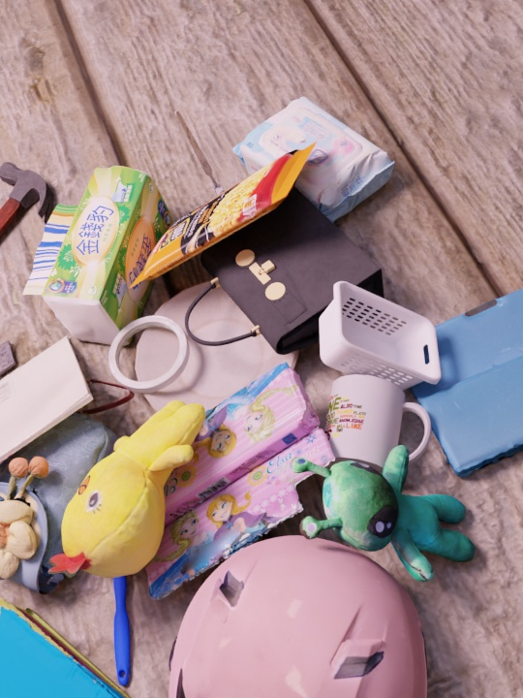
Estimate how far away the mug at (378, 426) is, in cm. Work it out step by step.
Edges: (326, 423), (431, 423)
Actual size: about 10.5 cm
Size in the image = 431 - 326 = 105 px
Focal length: about 890 px
Depth = focal length * actual size / size in the image = 890 * 10.5 / 105 = 89.0 cm
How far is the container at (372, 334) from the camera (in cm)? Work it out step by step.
Edges: (319, 317), (441, 371)
Actual size: about 13.5 cm
Size in the image = sqrt((441 - 319)^2 + (371 - 317)^2) = 133 px
Depth = focal length * actual size / size in the image = 890 * 13.5 / 133 = 90.3 cm
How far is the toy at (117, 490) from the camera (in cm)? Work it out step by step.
Edges: (170, 402), (104, 577)
Actual size: about 18.0 cm
Size in the image = sqrt((170 - 104)^2 + (577 - 402)^2) = 187 px
Depth = focal length * actual size / size in the image = 890 * 18.0 / 187 = 85.7 cm
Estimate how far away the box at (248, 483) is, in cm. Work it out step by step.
Edges: (146, 574), (333, 453)
Actual size: about 22.1 cm
Size in the image = sqrt((333 - 146)^2 + (574 - 453)^2) = 223 px
Depth = focal length * actual size / size in the image = 890 * 22.1 / 223 = 88.2 cm
